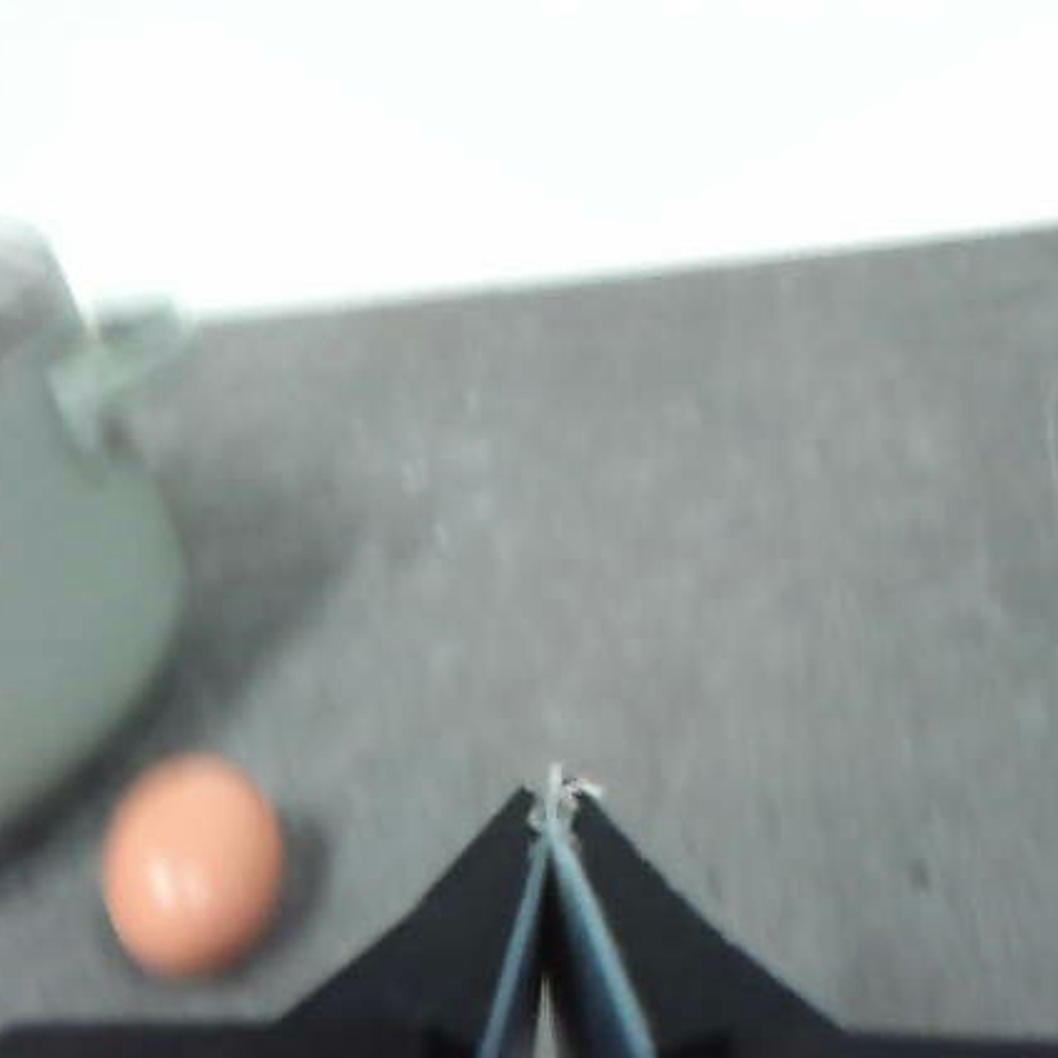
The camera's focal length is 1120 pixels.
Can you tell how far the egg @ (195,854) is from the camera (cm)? 28.3
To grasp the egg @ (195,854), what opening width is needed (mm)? 44
